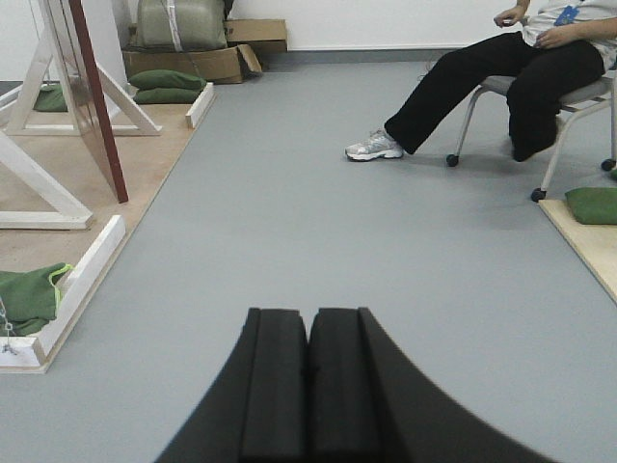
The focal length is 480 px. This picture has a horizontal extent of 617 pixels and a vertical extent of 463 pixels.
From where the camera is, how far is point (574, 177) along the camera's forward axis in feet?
7.07

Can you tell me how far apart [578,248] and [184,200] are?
1.52 metres

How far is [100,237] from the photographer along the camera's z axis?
1635mm

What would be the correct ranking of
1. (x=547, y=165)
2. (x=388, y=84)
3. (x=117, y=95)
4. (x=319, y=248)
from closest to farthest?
(x=319, y=248)
(x=547, y=165)
(x=117, y=95)
(x=388, y=84)

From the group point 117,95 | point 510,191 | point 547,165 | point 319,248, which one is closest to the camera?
point 319,248

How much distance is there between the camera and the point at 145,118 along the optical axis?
2.59 meters

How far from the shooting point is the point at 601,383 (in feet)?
3.94

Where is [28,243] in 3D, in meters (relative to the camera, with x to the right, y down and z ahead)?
(-1.012, 0.099, 1.751)

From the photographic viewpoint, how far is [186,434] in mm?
85

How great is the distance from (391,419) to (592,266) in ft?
5.77

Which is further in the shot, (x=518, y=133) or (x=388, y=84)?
(x=388, y=84)

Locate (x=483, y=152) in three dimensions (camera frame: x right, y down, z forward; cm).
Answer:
(87.7, -31.7, 240.3)

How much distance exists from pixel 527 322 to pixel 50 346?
1.32 meters

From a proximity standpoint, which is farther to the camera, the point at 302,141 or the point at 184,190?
the point at 302,141

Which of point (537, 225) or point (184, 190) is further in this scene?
point (184, 190)

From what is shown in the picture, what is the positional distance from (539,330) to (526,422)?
1.072 ft

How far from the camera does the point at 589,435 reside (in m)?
1.08

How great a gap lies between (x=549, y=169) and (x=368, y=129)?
1048 millimetres

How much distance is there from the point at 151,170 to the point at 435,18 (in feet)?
8.79

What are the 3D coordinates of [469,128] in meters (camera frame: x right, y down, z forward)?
(0.898, -0.488, 2.680)

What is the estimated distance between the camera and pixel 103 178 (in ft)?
7.21

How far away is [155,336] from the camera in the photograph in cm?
136.2

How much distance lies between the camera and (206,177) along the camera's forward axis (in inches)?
87.16
